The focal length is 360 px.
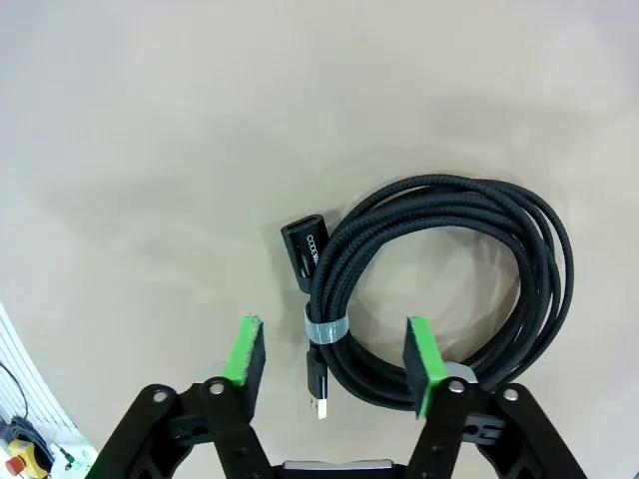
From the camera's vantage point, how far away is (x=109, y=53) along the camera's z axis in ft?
0.43

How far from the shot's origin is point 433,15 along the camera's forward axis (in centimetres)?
12.2

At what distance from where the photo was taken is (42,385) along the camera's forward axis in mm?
441

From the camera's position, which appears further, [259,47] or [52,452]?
[52,452]

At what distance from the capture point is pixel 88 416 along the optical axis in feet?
0.75

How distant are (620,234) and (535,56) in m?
0.11

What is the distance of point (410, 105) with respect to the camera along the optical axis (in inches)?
5.40

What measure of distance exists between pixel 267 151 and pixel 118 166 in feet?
0.24

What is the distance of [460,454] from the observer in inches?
8.48

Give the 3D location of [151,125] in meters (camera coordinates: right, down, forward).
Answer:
(-0.076, -0.055, 0.145)

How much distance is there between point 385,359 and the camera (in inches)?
7.25

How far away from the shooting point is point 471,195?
0.441 feet

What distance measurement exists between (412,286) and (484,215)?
1.99 inches

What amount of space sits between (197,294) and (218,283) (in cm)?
1.4

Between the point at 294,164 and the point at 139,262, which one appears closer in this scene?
the point at 294,164

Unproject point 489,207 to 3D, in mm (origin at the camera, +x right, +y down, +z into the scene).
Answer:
(67, -16, 134)

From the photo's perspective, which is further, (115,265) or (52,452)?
(52,452)

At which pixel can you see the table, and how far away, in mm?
(151, 150), 149 mm
